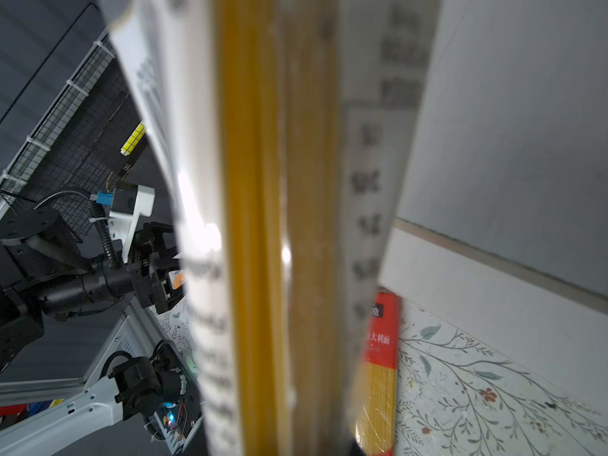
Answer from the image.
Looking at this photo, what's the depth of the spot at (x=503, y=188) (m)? 0.127 m
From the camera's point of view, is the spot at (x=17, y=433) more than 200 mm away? yep
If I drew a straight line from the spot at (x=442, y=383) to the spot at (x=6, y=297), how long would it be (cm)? 56.6 cm
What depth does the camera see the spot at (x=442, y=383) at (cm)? 39.4 cm
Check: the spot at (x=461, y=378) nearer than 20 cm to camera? nope
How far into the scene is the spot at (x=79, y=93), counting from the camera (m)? 0.443 m
